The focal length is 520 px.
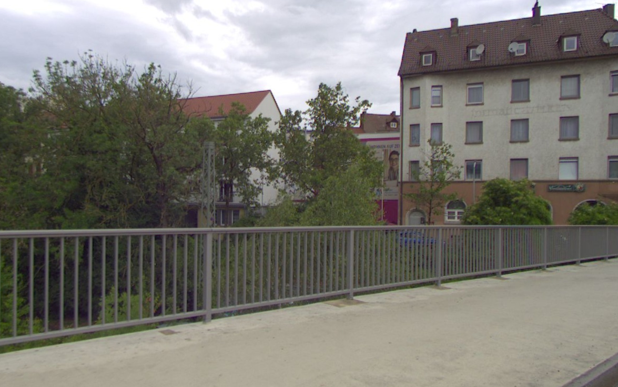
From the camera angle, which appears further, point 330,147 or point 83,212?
point 330,147

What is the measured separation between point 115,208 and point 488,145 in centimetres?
3080

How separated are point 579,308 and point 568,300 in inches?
30.5

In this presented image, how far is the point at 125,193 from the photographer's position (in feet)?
114

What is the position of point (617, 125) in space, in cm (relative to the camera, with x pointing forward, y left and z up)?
(4400, -2307, 489)

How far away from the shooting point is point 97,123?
3295 cm

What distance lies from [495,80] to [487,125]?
3.55 m

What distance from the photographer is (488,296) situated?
8.43m

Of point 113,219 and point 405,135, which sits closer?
point 113,219

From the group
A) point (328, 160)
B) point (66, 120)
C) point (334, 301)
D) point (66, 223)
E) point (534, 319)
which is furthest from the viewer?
point (328, 160)

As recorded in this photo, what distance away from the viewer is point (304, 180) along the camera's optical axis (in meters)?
34.7

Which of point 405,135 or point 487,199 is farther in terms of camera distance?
point 405,135

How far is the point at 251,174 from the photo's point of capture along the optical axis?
44863 mm

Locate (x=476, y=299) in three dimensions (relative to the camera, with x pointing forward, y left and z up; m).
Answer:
(8.08, -2.41, -1.50)

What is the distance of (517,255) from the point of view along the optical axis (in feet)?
37.4

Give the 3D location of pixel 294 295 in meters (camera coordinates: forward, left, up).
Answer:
(17.22, 0.52, -3.21)

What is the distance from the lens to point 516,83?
4603 cm

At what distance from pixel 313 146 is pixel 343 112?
14.0 ft

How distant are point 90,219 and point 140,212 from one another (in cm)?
644

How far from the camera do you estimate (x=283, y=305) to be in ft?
61.0

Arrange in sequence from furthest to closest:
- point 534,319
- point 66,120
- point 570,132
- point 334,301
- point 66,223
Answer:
point 570,132
point 66,120
point 66,223
point 334,301
point 534,319

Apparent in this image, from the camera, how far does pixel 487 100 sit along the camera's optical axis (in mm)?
46558

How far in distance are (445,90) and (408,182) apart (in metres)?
8.16
